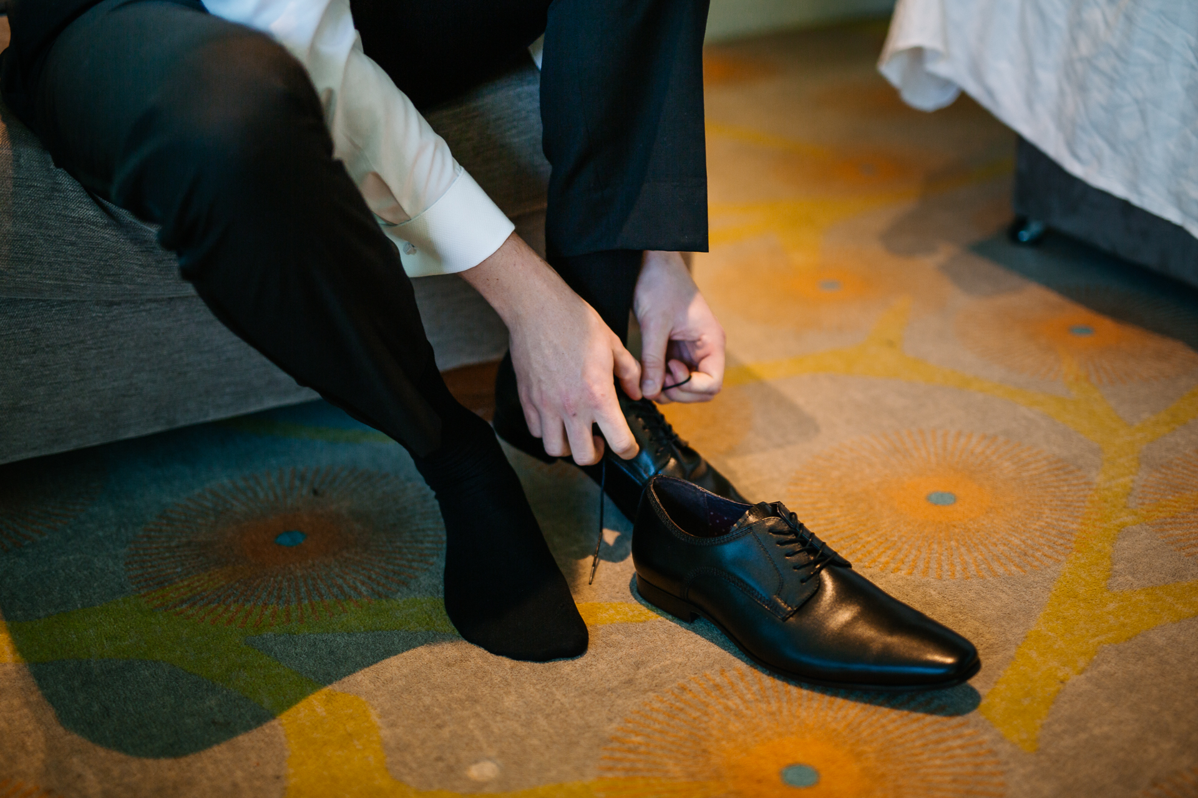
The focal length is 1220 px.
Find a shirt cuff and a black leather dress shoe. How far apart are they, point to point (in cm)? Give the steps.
Shirt cuff: pixel (452, 231), depth ≈ 91.6 cm
Black leather dress shoe: pixel (786, 593), depth ≈ 86.9 cm
Difference across the image ≈ 35.9 cm
Depth difference = 91.6 - 86.9 = 4.7 cm
Straight-line distance = sqrt(difference across the image^2 + depth difference^2) = sqrt(35.9^2 + 4.7^2) = 36.2 cm
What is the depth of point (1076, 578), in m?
0.95
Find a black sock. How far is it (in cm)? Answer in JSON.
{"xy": [495, 547], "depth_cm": 95.3}
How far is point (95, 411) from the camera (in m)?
1.07
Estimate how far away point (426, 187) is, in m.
0.91
